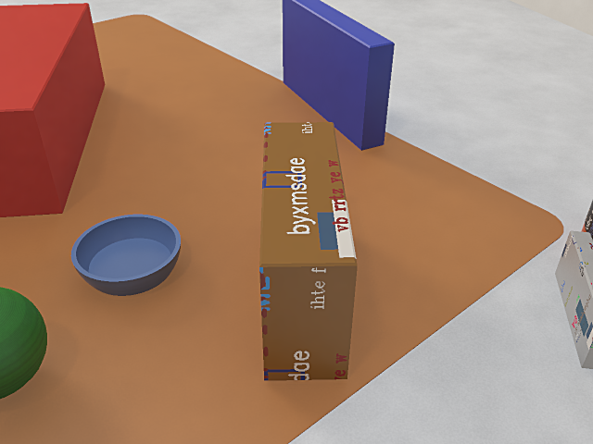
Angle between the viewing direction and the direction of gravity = 53 degrees
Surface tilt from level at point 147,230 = 68 degrees
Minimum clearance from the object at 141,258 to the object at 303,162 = 4 centimeters
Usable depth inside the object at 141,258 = 1 centimeter
